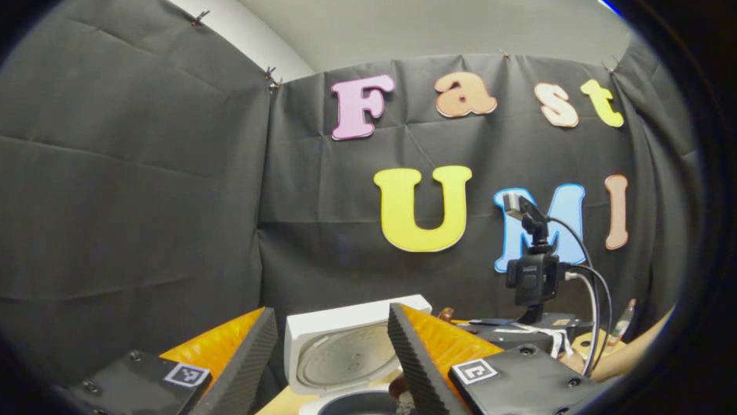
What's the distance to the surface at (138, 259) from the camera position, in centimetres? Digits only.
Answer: 45.5
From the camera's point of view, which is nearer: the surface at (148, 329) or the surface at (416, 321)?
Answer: surface at (416, 321)
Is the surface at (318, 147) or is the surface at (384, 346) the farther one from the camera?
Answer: surface at (318, 147)
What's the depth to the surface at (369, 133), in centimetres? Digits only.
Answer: 102.0
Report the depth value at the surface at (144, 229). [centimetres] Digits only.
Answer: 49.0
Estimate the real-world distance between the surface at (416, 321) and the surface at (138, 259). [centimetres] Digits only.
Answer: 74.0
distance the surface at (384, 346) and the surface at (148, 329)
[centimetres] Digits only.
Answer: 67.5
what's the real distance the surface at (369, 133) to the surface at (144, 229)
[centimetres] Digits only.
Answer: 93.7
